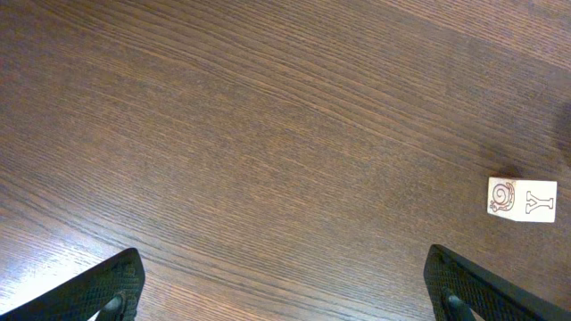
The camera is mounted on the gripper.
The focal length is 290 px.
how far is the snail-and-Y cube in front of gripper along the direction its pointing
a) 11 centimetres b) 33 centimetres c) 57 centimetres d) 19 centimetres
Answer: a
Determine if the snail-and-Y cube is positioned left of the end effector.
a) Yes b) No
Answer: b
